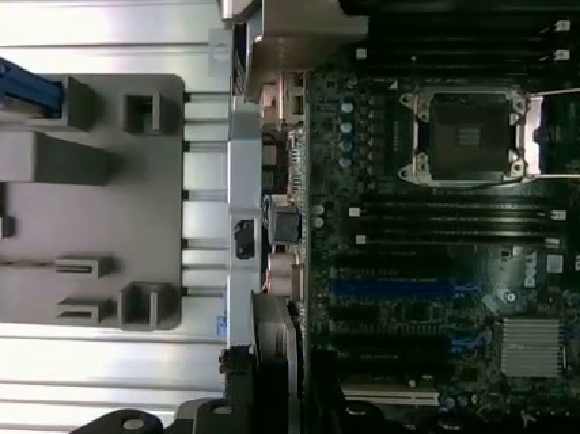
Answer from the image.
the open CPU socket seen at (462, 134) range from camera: 41.0 cm
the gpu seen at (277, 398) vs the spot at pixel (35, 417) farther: The spot at pixel (35, 417)
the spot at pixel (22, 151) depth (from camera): 28.7 cm
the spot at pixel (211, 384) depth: 44.2 cm
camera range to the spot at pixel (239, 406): 11.2 cm
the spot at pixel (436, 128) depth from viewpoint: 41.0 cm
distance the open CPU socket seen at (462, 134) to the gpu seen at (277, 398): 32.1 cm
